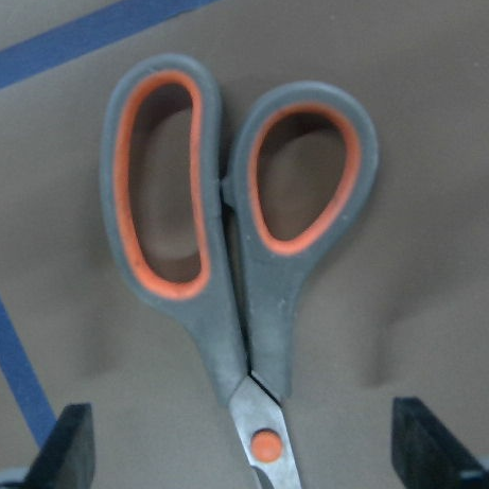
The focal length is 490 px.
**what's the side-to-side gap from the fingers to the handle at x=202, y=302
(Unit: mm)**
Left: 12 millimeters

